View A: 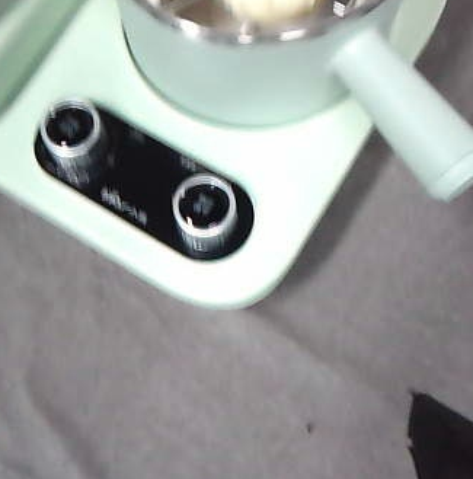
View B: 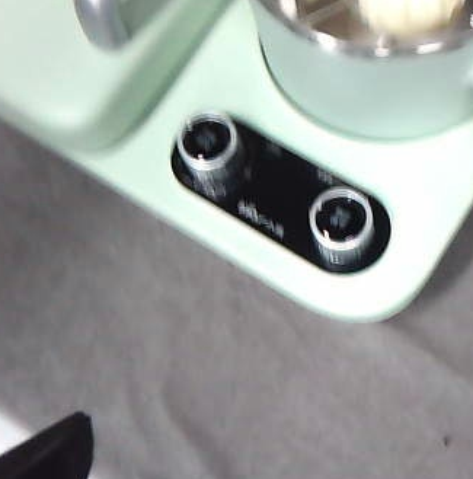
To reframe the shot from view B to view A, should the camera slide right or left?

right

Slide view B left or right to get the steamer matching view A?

left

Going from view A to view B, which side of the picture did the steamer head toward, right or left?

right

